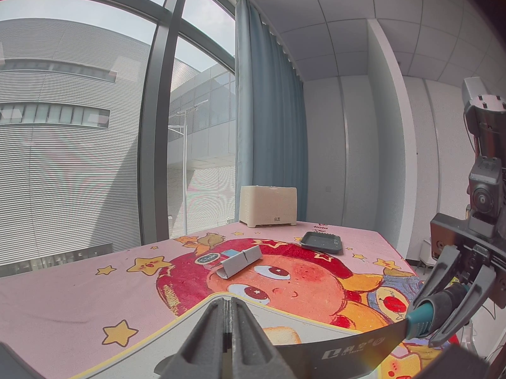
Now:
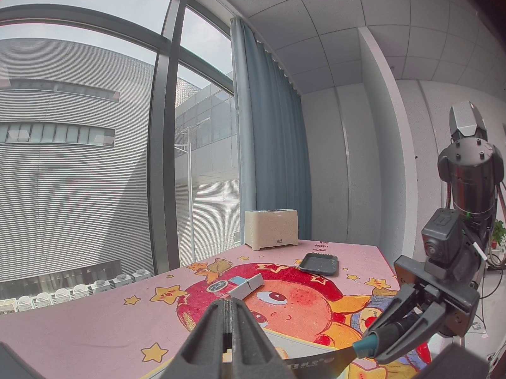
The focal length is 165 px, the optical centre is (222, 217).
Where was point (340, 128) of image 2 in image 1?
[342, 118]
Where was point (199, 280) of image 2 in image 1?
[187, 252]
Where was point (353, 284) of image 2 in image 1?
[361, 263]
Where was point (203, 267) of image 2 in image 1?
[192, 240]
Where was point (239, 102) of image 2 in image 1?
[239, 79]
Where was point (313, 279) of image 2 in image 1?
[317, 256]
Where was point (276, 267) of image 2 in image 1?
[275, 243]
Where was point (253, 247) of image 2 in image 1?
[249, 224]
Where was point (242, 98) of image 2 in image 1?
[243, 75]
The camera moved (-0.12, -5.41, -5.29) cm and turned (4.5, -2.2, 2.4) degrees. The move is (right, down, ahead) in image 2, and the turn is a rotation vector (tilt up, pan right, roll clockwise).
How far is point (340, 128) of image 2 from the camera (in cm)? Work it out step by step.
Match in image 1: (342, 118)
Lens distortion: too large to triangulate
Estimated depth ≈ 204.1 cm
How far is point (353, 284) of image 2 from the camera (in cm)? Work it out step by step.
Match in image 1: (361, 263)
Lens distortion: too large to triangulate
Estimated depth ≈ 31.6 cm
